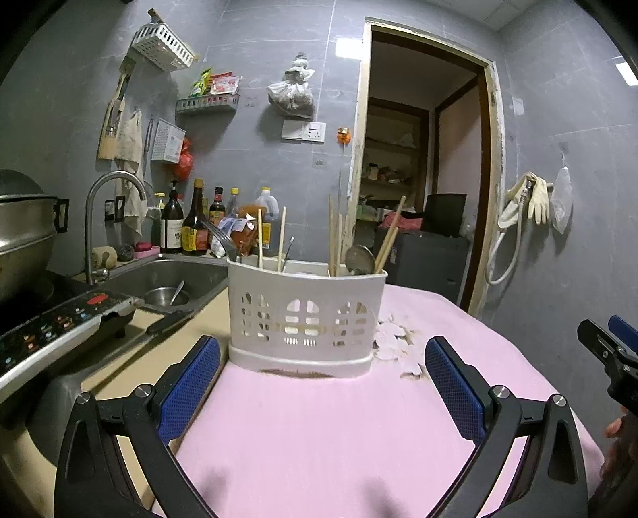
<question>Depth reading at the metal spoon at column 359, row 258?</question>
<answer>Close to 294 millimetres.</answer>
<question>Camera distance of the fork at column 222, row 238?</question>
<answer>About 286 millimetres from the camera.</answer>
<question>How far is the white perforated plastic utensil holder at column 307, row 318 to the metal spoon at column 359, row 258?</question>
<answer>It's about 95 millimetres.</answer>
<question>How far is the fork at column 222, row 238 away from the steel sink at column 166, row 278?</question>
<answer>I'd say 569 millimetres.</answer>
<question>please estimate depth for the white perforated plastic utensil holder at column 307, row 318</question>
<answer>258 millimetres.</answer>
